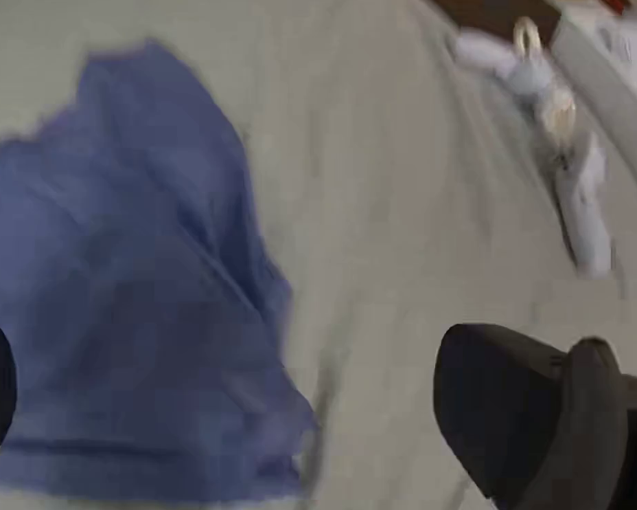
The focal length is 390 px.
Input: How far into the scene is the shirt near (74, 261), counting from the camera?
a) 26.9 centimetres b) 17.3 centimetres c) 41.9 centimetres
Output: a
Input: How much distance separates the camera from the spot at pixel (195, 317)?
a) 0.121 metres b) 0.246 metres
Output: b
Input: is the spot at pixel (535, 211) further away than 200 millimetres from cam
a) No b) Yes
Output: b
